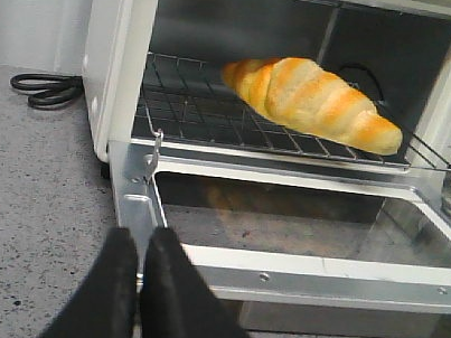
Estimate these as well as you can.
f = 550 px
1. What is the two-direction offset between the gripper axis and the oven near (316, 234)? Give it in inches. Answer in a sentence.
In the end effector's frame, pointing the fingers straight at the oven near (316, 234) calls for a shift of 6 inches to the right and 7 inches down.
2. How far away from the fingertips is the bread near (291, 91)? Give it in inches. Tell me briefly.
Distance from the fingertips to the bread near (291, 91): 13 inches.
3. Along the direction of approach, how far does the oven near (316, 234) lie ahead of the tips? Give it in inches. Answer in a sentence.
In the gripper's forward direction, the gap from the tips to the oven near (316, 234) measures 11 inches.
